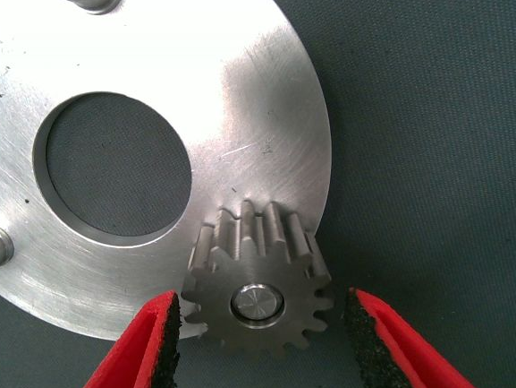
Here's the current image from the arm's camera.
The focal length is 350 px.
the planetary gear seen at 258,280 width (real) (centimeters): 4
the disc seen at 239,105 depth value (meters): 0.10
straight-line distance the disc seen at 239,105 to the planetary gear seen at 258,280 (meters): 0.05
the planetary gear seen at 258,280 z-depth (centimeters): 9
